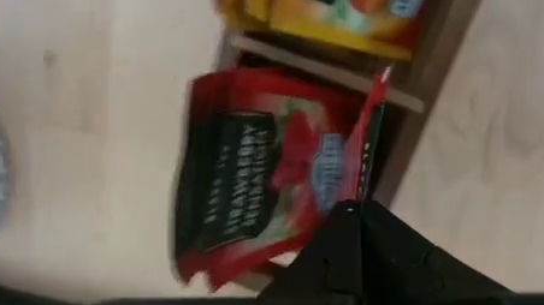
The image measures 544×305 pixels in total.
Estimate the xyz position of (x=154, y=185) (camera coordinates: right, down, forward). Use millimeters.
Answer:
(-62, 18, 218)

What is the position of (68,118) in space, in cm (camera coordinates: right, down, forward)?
(-10.6, -1.8, 21.6)

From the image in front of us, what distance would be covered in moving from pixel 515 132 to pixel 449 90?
0.122ft

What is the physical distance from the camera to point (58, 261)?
0.248m

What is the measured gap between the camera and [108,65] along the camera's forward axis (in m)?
0.202

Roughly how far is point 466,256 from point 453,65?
0.325 ft

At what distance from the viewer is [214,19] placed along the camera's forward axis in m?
0.183

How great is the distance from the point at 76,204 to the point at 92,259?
0.117 feet

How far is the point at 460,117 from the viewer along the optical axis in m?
0.172

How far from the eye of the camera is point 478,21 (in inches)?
6.22

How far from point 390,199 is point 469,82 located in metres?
0.068

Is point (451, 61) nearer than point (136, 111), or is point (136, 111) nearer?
point (451, 61)

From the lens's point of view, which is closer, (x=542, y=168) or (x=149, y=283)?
(x=542, y=168)

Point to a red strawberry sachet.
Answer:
(367,138)

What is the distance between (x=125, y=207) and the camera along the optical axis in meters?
0.226

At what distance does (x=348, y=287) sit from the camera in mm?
60

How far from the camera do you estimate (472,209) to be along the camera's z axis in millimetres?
185
